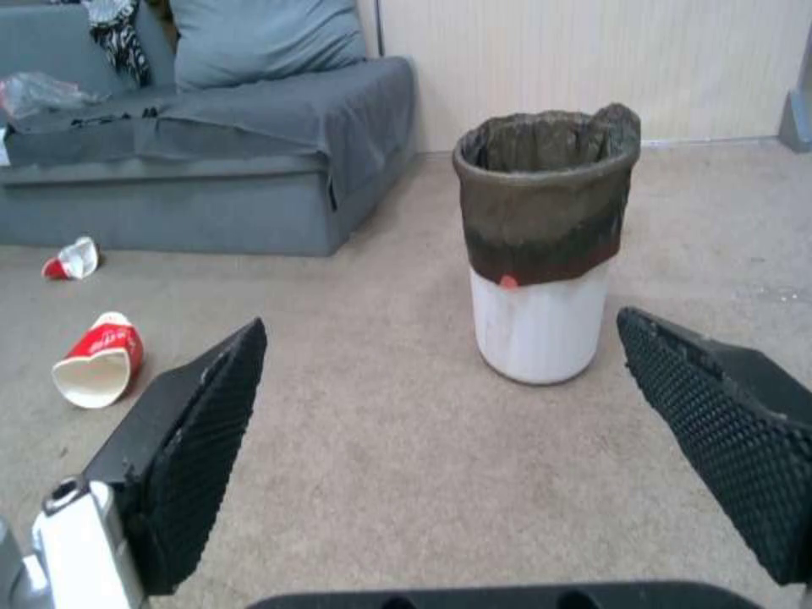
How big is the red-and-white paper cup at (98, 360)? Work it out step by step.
Actual size ~ 11.2 cm
Endpoints: (78, 342), (126, 386)
Size in the image = sqrt((126 - 78)**2 + (386 - 342)**2) = 65 px
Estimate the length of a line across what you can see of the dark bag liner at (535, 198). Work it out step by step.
Actual size ~ 21.3 cm
Endpoints: (461, 206), (629, 188)
Size in the image = sqrt((629 - 461)**2 + (206 - 188)**2) = 169 px
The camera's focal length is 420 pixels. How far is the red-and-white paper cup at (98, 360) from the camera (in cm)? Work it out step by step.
Depth = focal length * actual size / size in the image = 420 * 11.2 / 65 = 72.4 cm
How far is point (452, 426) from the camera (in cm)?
57.5
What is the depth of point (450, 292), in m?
0.86
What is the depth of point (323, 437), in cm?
58.8
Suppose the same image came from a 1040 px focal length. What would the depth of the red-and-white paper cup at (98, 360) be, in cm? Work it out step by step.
Depth = focal length * actual size / size in the image = 1040 * 11.2 / 65 = 179.2 cm
